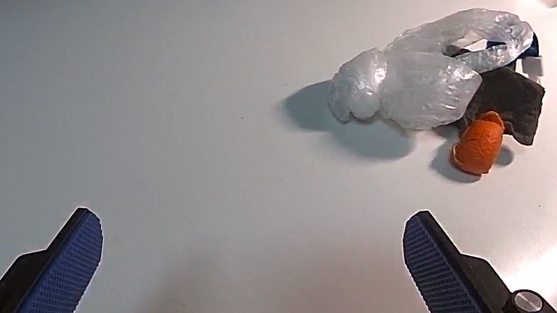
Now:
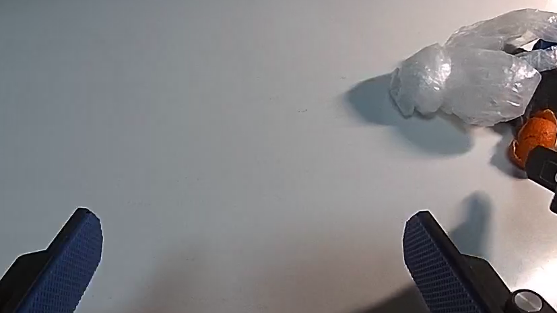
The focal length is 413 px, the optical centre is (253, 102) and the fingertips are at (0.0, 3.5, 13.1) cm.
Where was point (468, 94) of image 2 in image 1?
[404, 98]
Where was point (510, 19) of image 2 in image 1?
[455, 20]
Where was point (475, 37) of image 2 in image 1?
[415, 40]
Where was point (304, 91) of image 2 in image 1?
[249, 99]
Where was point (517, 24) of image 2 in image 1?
[461, 25]
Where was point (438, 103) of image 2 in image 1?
[374, 108]
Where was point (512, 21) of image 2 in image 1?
[457, 22]
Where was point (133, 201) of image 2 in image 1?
[109, 206]
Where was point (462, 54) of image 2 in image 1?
[398, 58]
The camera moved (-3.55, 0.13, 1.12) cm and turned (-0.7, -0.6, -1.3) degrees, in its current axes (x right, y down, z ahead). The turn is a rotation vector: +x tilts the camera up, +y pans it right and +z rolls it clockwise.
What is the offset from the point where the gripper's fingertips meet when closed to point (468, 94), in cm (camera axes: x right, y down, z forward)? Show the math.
Match in image 1: (404, 98)
Lens distortion: too large to triangulate
Depth by eye ≈ 21.8 cm
Right of the camera ≈ 12.5 cm
Down from the camera ≈ -0.4 cm
From the fingertips = (right, down, depth) − fingertips = (12.5, -0.4, 21.8) − (0.0, 3.5, 13.1) = (12.5, -3.9, 8.7) cm
Between the fingers? no
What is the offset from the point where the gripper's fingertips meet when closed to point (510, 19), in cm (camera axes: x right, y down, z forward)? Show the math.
Match in image 1: (455, 20)
Lens distortion: too large to triangulate
Depth by eye ≈ 24.2 cm
Right of the camera ≈ 17.8 cm
Down from the camera ≈ -5.7 cm
From the fingertips = (right, down, depth) − fingertips = (17.8, -5.7, 24.2) − (0.0, 3.5, 13.1) = (17.8, -9.2, 11.1) cm
Between the fingers? no
